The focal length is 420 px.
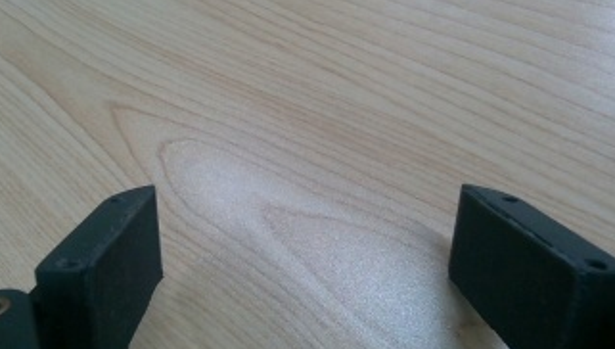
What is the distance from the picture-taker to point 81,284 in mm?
58

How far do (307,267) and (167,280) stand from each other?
0.037 meters

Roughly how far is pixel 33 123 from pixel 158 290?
84 millimetres

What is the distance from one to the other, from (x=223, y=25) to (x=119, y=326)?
0.129 meters

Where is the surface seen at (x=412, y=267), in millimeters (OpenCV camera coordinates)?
(26, 24, 108)

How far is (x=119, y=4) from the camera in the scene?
178 mm

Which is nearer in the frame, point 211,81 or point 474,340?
point 474,340

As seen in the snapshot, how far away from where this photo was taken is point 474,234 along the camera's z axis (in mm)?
84

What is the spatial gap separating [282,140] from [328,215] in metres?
0.030

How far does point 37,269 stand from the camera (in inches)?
2.27

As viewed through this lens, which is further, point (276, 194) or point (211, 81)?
point (211, 81)

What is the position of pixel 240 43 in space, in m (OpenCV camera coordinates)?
(-0.026, -0.050, 0.159)

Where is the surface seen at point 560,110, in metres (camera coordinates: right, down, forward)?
(0.076, -0.019, 0.134)

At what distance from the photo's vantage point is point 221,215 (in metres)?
0.118

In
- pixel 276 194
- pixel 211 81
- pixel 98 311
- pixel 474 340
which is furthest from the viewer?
pixel 211 81

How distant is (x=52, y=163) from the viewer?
0.430 ft

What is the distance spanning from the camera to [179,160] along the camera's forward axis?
5.10 inches

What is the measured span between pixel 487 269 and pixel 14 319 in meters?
0.079

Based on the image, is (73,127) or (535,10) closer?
(73,127)

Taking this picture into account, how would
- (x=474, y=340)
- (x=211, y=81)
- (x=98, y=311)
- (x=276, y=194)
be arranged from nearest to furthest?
1. (x=98, y=311)
2. (x=474, y=340)
3. (x=276, y=194)
4. (x=211, y=81)

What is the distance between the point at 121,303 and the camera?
70 mm

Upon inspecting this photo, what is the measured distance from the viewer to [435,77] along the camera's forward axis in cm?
14.4

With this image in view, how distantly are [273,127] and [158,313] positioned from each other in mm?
66
